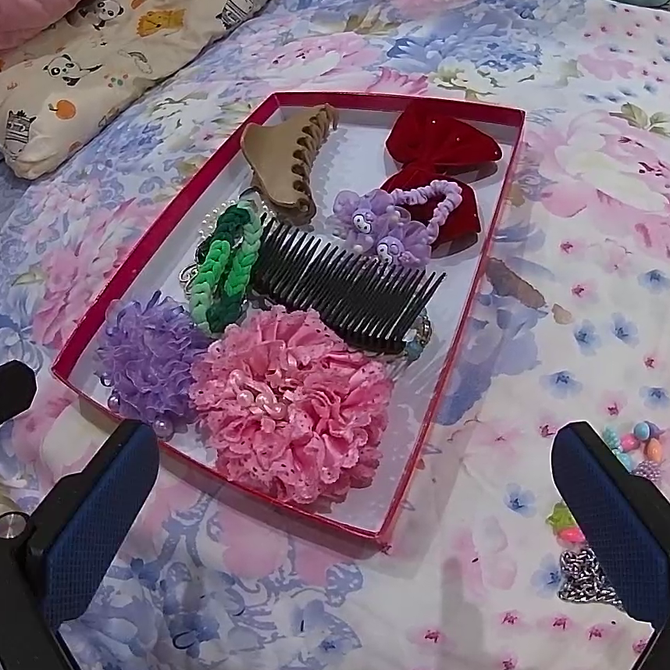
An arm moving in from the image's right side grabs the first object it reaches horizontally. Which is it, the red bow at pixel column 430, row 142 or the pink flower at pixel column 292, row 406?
The red bow.

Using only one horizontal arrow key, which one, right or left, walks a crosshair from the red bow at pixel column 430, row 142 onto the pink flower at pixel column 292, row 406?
Left.

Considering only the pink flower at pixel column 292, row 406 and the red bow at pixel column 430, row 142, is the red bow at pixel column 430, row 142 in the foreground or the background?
The background.

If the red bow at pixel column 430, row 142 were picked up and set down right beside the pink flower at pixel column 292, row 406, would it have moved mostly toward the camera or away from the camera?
Toward the camera.

